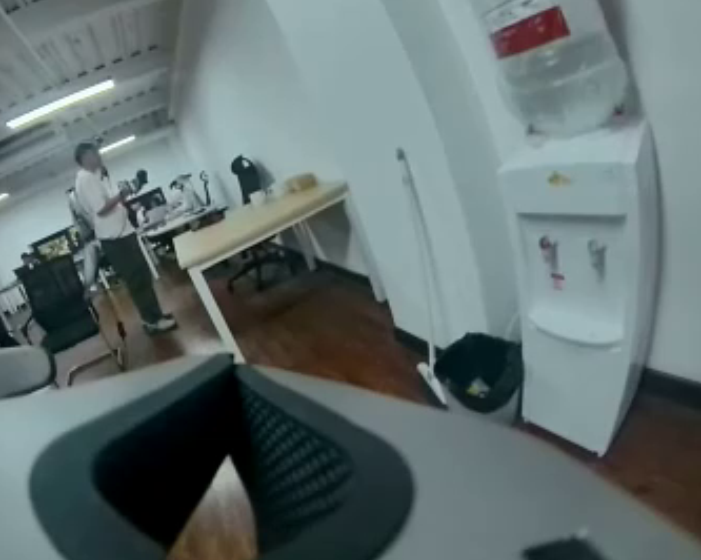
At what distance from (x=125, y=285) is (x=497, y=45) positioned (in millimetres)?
2872

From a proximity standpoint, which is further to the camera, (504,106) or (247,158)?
(247,158)

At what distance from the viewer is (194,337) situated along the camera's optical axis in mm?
2375

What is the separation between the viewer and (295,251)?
10.163 feet

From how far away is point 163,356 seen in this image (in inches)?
87.46

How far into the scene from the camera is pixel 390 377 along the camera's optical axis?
1.529m

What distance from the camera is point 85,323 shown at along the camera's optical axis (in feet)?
6.178

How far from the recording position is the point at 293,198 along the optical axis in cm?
187.0

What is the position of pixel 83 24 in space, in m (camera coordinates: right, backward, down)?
(-2.036, -1.366, -2.011)

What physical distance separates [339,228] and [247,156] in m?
1.436

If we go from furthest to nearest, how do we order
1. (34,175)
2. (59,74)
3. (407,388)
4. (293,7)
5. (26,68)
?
(34,175)
(59,74)
(26,68)
(407,388)
(293,7)

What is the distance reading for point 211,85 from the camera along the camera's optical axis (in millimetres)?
2658

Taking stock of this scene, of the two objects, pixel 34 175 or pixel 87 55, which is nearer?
pixel 87 55

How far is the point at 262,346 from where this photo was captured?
2.055 m

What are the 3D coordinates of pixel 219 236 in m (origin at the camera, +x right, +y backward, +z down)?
(-0.703, -1.636, -0.219)

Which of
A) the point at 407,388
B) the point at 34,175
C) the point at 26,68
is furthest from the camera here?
the point at 34,175

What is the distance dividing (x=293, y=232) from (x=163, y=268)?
2.837 m

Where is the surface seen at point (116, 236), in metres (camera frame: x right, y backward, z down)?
(-1.870, -2.111, -0.268)

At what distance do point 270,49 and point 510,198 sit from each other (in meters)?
1.669

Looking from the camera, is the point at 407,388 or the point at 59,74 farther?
the point at 59,74

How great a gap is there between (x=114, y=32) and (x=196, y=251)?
304.5 centimetres

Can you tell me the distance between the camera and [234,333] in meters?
2.285

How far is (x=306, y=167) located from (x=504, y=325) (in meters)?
1.523
